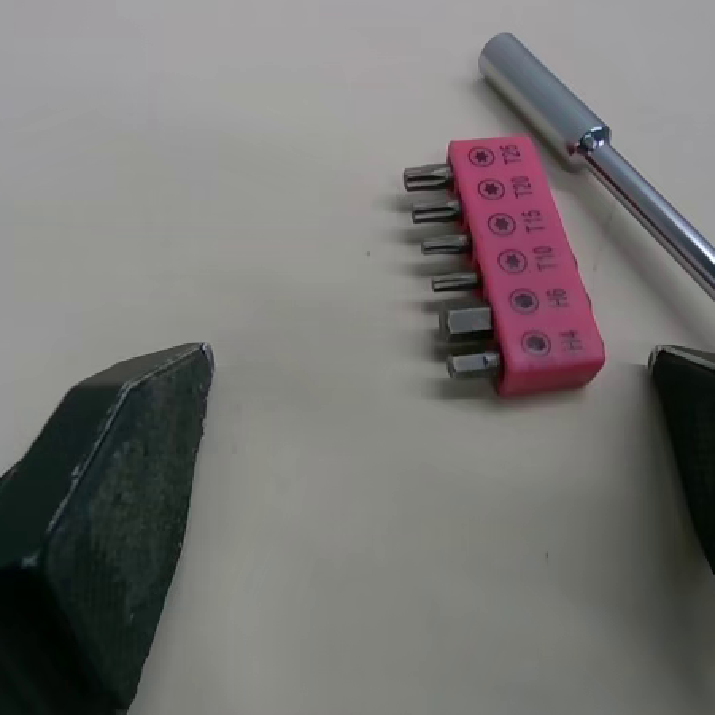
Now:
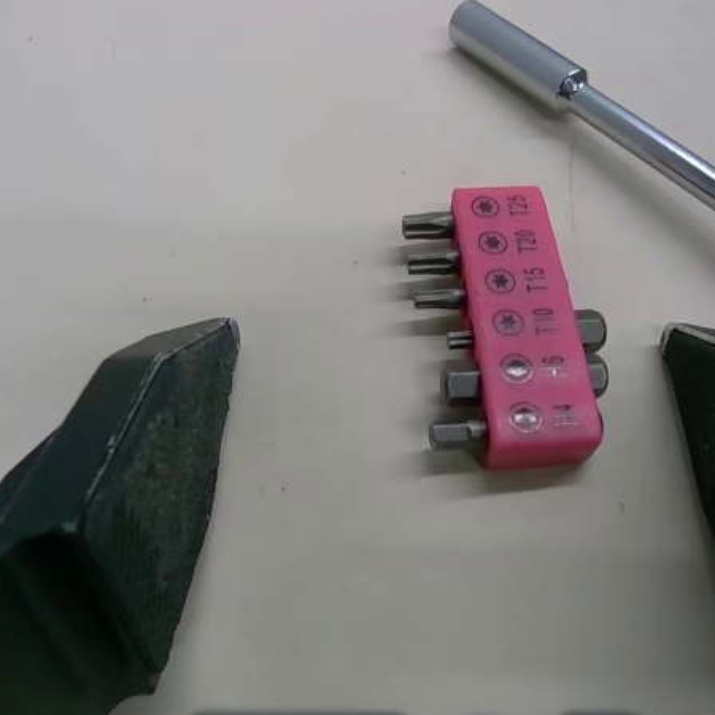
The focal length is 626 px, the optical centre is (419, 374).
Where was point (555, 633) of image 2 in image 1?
[479, 589]
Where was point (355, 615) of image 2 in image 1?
[313, 522]
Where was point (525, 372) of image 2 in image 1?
moved
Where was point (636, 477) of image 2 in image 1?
[602, 477]
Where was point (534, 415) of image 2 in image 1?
moved
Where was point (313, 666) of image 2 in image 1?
[266, 553]
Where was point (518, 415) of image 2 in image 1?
moved
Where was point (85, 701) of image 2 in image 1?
on the gripper
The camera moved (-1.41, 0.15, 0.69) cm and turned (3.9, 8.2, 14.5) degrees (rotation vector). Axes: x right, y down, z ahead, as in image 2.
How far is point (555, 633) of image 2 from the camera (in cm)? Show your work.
In image 1: (479, 589)
Lens distortion: small
Without the rotation = (479, 589) rotated by (-3.9, -8.2, -14.5) degrees = (449, 624)
Shift in x = 449 − 555 = -106 px
Pixels from centre = 449 − 419 = 30 px
Depth = (focal length × move right − pixels from centre × move ahead) / shift = (626 × (-1.41) − 30 × 0.69) / (-106) = (-882.66 − 20.7) / (-106) = -903.36 / (-106) = 8.5 cm
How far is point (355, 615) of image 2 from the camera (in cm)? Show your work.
In image 1: (313, 522)
Lens distortion: small
Without the rotation = (313, 522) rotated by (-3.9, -8.2, -14.5) degrees = (265, 608)
Shift in x = 265 − 355 = -90 px
Pixels from centre = 265 − 419 = -154 px
Depth = (focal length × move right − pixels from centre × move ahead) / shift = (626 × (-1.41) − (-154) × 0.69) / (-90) = (-882.66 − (-106.26)) / (-90) = -776.4 / (-90) = 8.6 cm
